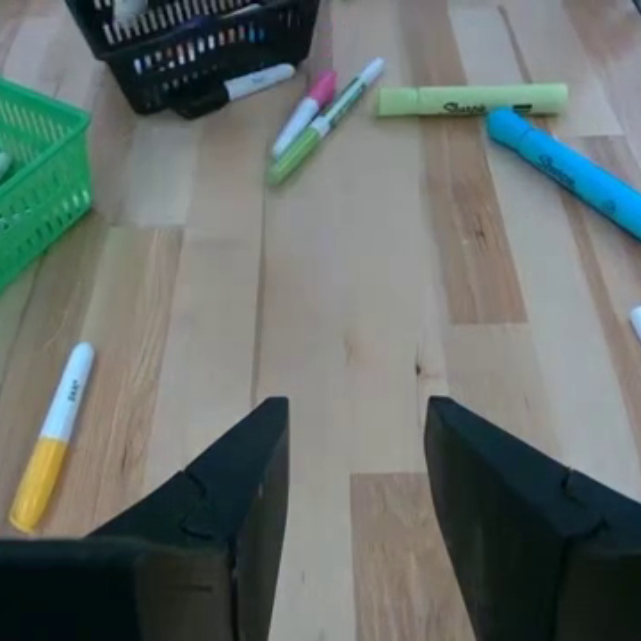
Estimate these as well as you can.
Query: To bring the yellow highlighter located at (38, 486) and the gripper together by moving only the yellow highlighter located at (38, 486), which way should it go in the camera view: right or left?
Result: right
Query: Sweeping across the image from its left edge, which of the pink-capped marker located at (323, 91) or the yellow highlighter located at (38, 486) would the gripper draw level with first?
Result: the yellow highlighter
